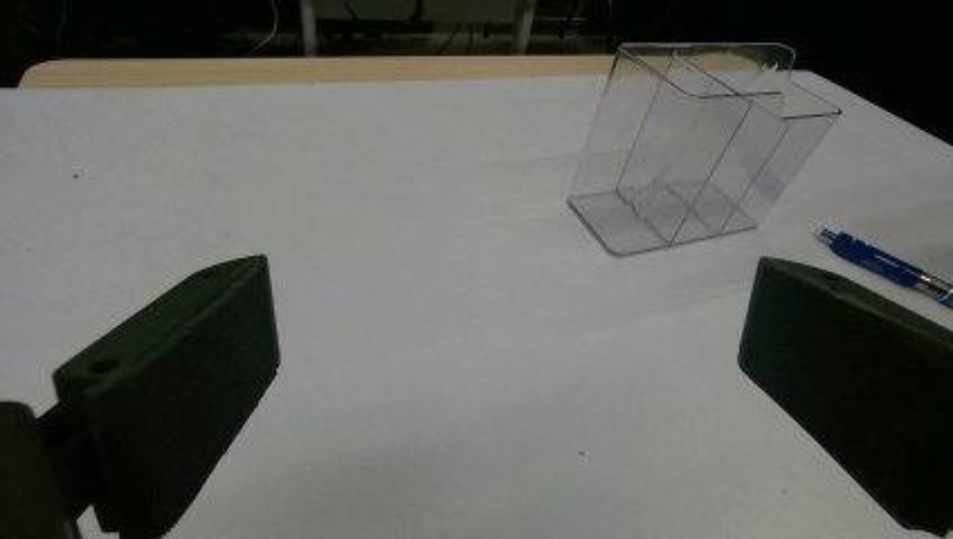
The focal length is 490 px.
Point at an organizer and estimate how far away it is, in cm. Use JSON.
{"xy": [706, 133], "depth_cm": 23.7}
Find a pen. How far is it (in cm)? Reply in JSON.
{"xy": [848, 248], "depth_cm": 32.1}
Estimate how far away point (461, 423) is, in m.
0.201
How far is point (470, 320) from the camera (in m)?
0.240
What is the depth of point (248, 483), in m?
0.172
